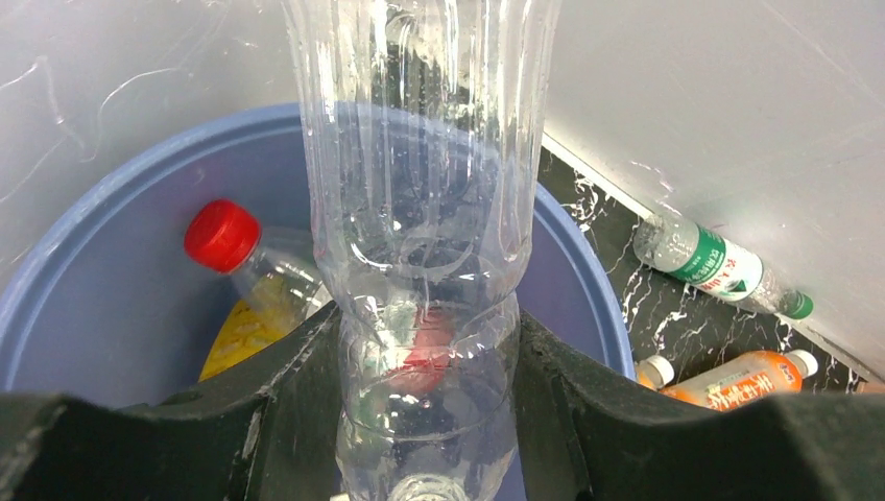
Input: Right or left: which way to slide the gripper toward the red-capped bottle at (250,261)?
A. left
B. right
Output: A
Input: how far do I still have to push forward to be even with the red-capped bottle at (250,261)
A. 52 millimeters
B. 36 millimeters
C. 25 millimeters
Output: A
